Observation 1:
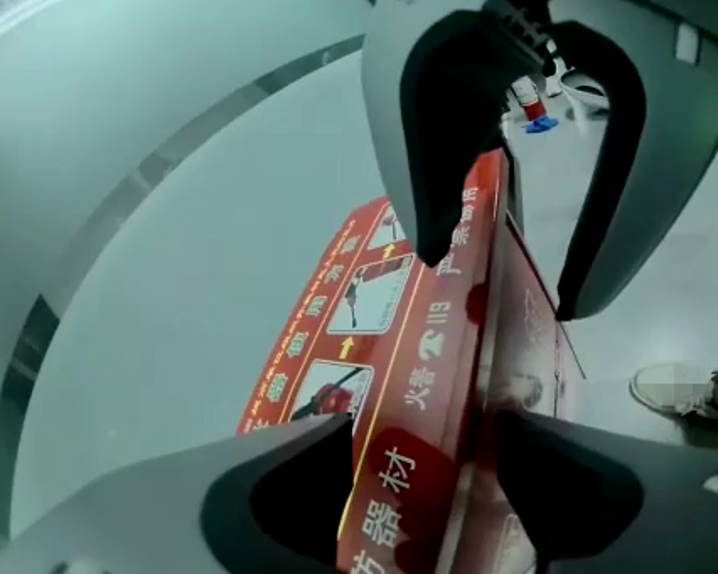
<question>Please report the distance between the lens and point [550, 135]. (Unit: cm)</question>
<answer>92.2 centimeters</answer>
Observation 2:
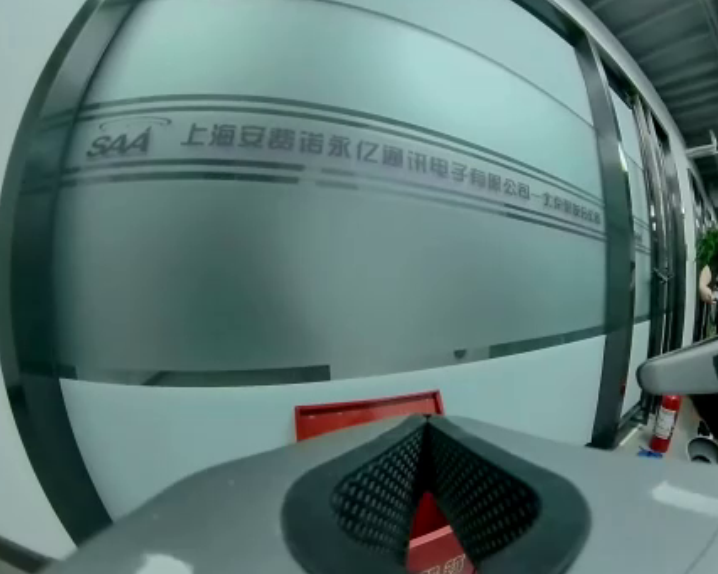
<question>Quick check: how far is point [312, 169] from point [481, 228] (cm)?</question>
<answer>46.7 centimeters</answer>
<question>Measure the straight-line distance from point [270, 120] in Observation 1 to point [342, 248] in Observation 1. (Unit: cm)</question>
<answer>30.8 centimeters</answer>
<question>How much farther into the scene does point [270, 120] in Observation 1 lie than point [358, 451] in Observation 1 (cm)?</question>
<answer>29.4 centimeters</answer>
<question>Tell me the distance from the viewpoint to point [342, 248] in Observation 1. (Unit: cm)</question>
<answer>24.7 centimeters</answer>
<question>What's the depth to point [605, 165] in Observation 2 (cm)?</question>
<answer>76.8 centimeters</answer>
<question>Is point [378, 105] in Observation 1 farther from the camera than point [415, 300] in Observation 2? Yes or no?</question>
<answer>No</answer>
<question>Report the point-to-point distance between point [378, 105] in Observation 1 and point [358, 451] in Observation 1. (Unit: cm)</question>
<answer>12.6 centimeters</answer>
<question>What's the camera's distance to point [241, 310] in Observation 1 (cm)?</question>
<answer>32.3 centimeters</answer>
